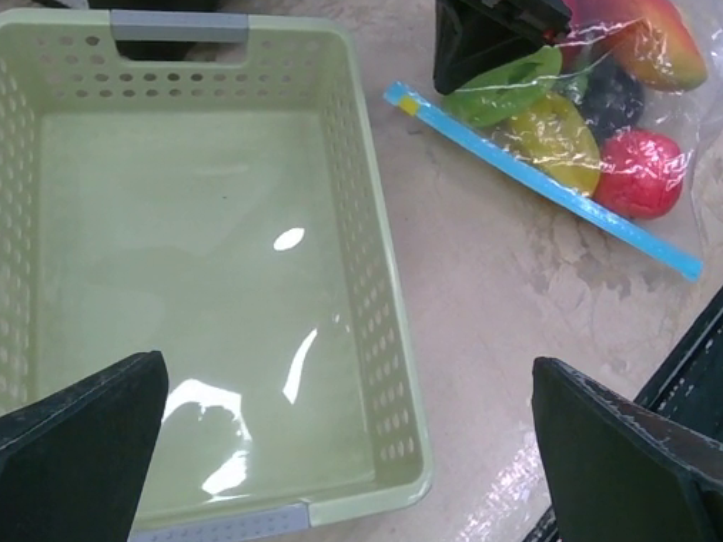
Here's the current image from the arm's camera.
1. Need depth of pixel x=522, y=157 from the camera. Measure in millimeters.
Pixel x=522, y=157 sits 445 millimeters from the camera.
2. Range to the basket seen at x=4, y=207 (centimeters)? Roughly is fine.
In camera coordinates, the basket seen at x=4, y=207 has a depth of 33 centimeters.
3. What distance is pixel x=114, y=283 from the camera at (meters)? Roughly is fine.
From the viewpoint of this photo, pixel x=114, y=283 is 0.39 meters away.
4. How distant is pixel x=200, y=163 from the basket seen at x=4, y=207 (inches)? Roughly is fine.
The Euclidean distance from the basket seen at x=4, y=207 to pixel x=200, y=163 measures 5 inches.
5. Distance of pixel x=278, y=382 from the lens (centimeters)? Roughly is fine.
From the viewpoint of this photo, pixel x=278, y=382 is 39 centimeters away.
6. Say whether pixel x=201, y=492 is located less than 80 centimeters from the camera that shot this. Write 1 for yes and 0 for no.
1
